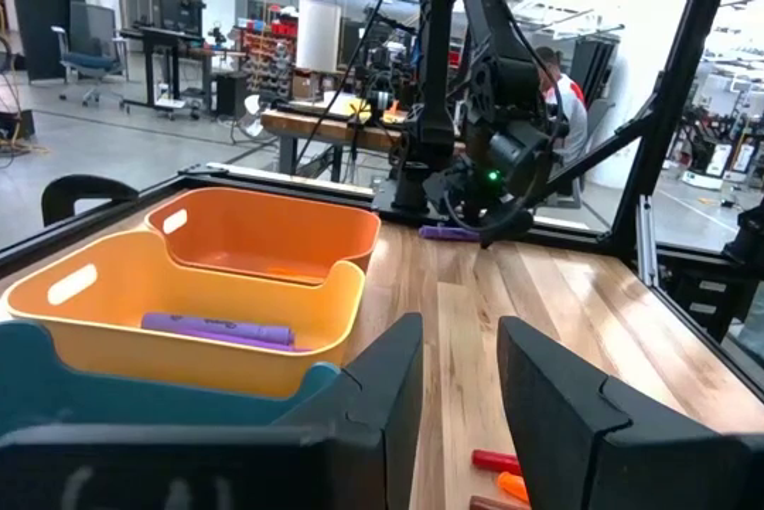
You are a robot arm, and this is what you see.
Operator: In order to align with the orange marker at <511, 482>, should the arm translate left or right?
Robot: right
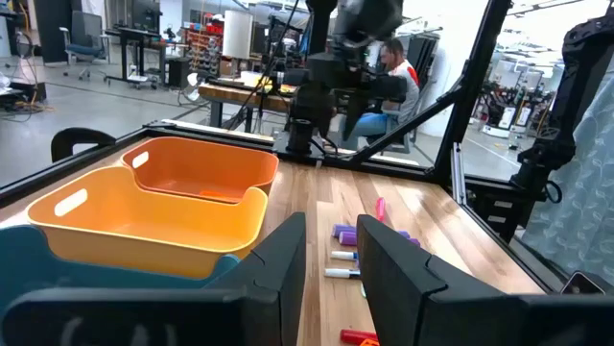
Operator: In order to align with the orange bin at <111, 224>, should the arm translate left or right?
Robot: left
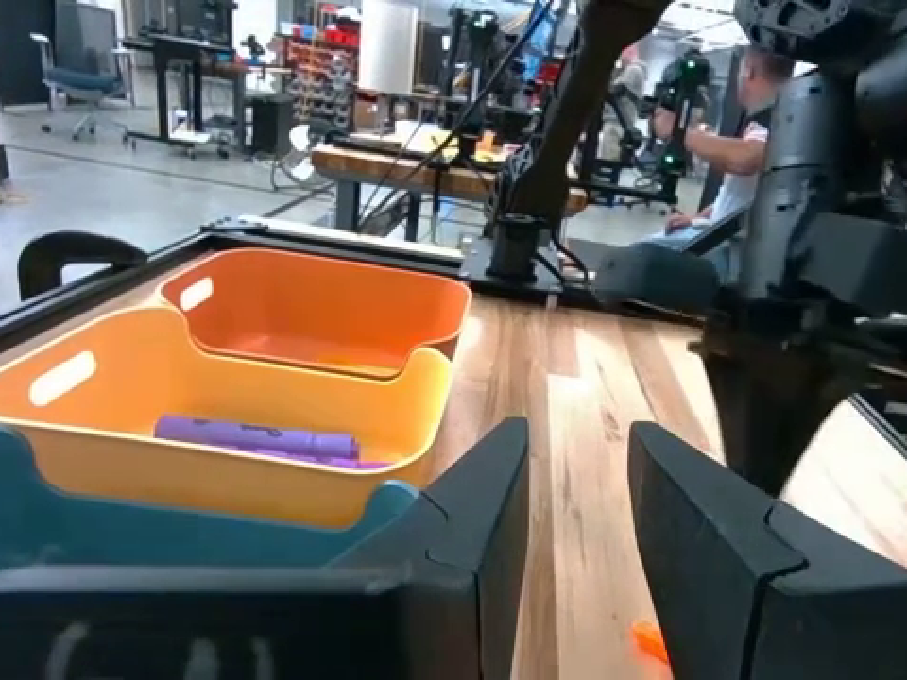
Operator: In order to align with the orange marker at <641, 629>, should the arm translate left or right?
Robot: right
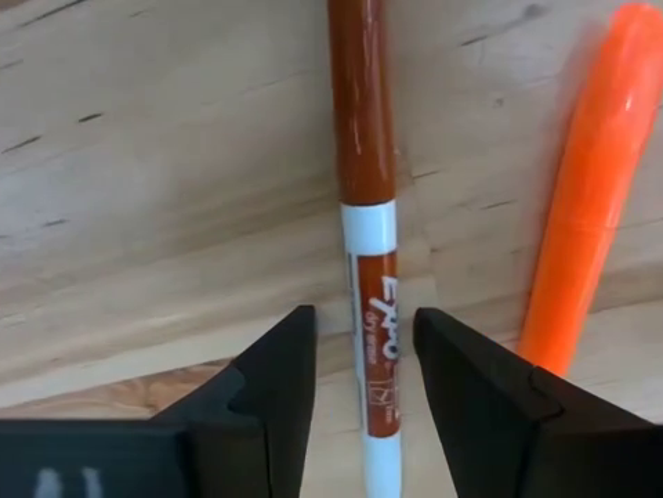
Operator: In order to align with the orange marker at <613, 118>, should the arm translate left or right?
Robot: right
